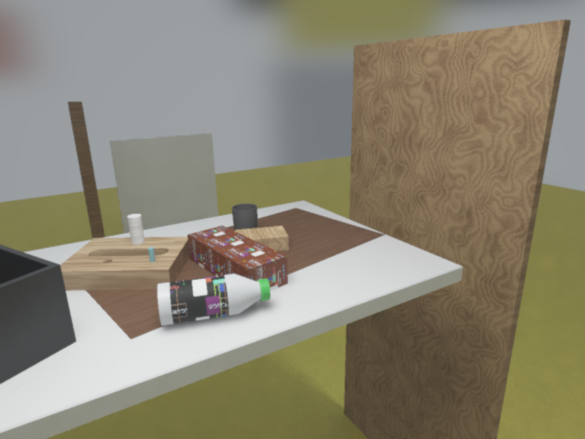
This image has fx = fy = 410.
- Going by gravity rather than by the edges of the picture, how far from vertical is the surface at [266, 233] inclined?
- 89°.
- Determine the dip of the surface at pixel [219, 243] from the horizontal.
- 0°.
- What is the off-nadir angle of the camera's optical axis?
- 72°.
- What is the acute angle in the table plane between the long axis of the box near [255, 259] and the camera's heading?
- 39°.
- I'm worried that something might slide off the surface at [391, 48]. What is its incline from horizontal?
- 90°.
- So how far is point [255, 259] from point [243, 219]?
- 21.4 centimetres.
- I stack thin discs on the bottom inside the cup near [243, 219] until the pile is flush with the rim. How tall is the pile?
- 6.2 centimetres.
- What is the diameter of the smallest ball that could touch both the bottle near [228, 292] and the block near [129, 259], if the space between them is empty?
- 7.1 centimetres.
